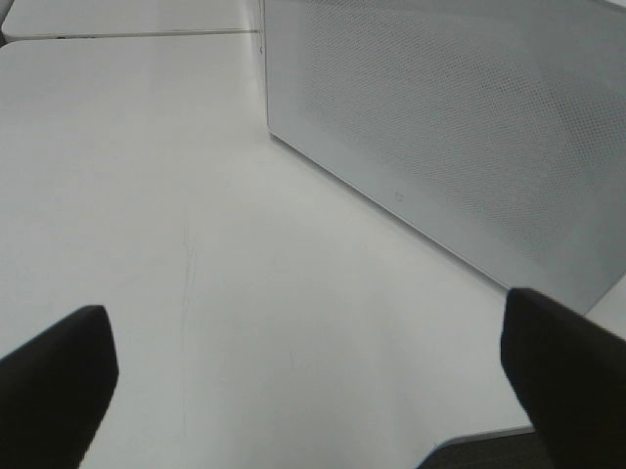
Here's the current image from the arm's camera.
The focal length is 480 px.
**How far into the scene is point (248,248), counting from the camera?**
I'd say 43.9 cm.

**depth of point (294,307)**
It's about 40.3 cm away.

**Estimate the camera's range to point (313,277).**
Somewhere near 42.2 cm.

